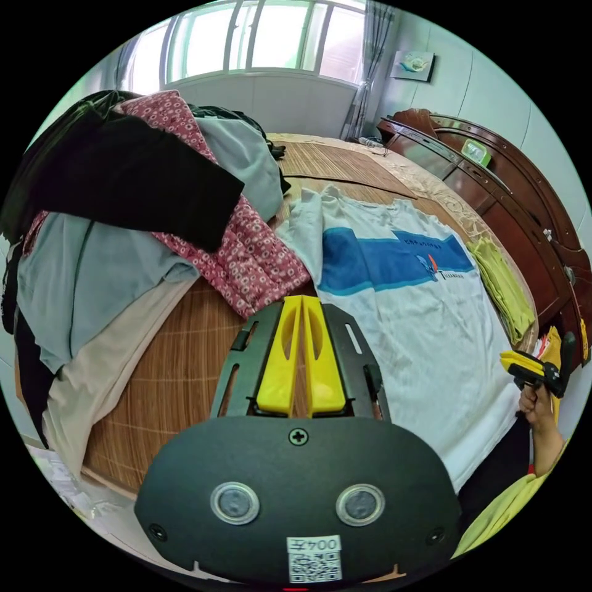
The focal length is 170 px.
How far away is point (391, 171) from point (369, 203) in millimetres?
706

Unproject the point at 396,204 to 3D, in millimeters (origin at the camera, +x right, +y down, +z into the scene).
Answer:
(361, -356, 528)

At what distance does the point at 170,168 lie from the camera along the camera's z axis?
0.587 feet

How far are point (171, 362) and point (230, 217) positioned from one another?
0.257 metres

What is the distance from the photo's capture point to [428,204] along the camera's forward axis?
2.148 feet

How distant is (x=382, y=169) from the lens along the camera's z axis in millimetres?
798

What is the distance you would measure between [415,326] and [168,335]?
1.437ft

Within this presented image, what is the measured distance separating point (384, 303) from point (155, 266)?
1.354 feet

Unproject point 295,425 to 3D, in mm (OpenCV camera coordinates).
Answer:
(-2, 41, 49)

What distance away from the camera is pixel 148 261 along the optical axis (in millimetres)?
219

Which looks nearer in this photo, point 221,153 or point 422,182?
point 221,153

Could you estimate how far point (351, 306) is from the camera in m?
0.278

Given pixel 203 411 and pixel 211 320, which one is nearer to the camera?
pixel 203 411

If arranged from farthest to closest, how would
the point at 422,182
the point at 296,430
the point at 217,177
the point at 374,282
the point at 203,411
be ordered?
the point at 422,182 → the point at 374,282 → the point at 217,177 → the point at 203,411 → the point at 296,430

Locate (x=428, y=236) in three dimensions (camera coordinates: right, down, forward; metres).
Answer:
(0.434, -0.215, 0.467)

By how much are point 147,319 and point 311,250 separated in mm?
311

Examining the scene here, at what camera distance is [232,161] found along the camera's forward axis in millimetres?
300

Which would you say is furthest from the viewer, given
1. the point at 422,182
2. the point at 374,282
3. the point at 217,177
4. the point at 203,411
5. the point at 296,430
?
the point at 422,182

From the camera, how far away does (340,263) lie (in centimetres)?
31.4

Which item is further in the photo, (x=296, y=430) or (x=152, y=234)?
(x=152, y=234)

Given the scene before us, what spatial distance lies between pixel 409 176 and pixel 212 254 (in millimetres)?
1262

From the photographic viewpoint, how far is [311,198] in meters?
0.367

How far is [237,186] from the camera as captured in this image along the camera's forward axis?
0.871ft
